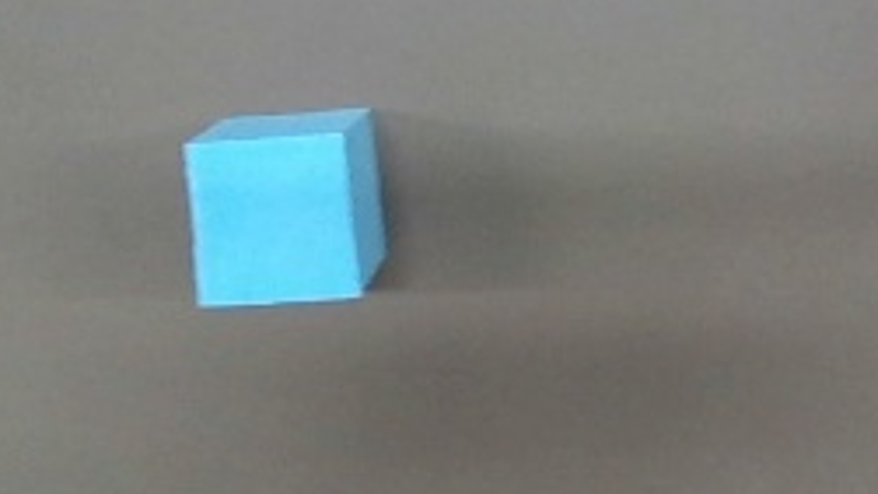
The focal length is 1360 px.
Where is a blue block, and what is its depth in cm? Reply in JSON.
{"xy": [285, 211], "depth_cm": 48.6}
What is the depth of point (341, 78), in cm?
53.9
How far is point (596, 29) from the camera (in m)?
0.54
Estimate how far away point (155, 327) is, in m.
0.56
